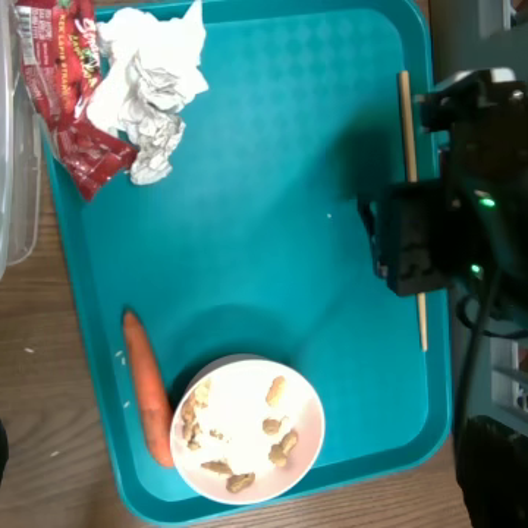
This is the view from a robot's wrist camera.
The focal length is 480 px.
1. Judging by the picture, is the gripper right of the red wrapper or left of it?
right
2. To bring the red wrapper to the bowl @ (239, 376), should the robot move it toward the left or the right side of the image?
right
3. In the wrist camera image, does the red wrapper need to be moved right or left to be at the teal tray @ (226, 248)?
right
